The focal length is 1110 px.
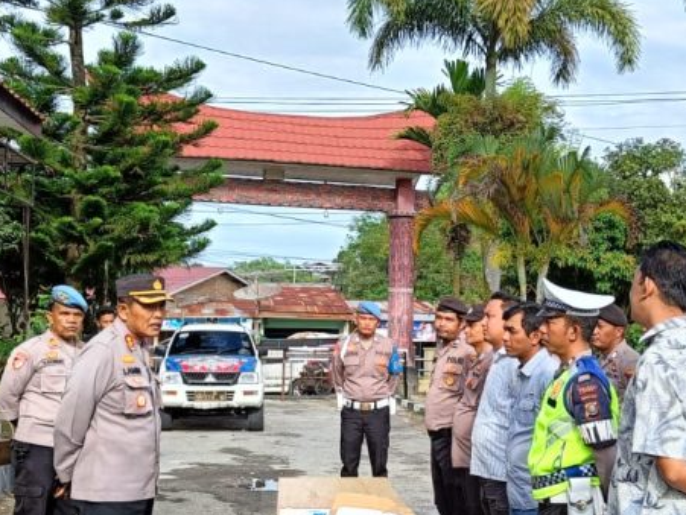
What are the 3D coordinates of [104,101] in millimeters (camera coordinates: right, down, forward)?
(-3932, -2581, 18770)

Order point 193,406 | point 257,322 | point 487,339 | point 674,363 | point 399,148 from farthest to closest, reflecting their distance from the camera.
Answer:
1. point 257,322
2. point 399,148
3. point 193,406
4. point 487,339
5. point 674,363

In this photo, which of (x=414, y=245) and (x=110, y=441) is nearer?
(x=110, y=441)

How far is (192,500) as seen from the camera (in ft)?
33.1

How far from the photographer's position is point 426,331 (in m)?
39.6

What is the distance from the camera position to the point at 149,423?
486 cm

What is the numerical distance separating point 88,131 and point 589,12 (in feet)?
34.0

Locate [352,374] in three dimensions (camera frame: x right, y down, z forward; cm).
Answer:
(8, 95, 892)

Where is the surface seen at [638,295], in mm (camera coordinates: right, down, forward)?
(944, 122, 3479)

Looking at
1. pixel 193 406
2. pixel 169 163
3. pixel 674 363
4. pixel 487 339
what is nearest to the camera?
pixel 674 363

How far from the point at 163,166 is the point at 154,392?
1435 cm

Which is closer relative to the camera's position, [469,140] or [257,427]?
[257,427]

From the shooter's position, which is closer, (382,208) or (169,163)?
(169,163)

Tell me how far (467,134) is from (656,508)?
1868 centimetres

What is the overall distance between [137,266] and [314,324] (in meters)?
26.3

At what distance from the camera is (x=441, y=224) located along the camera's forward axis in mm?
22343

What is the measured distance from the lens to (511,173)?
18093 millimetres

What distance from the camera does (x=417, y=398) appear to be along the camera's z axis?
24.4 meters

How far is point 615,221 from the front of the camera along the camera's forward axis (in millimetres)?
25656

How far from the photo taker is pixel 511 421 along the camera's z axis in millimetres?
5087

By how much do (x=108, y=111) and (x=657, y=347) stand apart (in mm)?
16200

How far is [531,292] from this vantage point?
23.1 m

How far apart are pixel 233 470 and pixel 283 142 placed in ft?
43.5
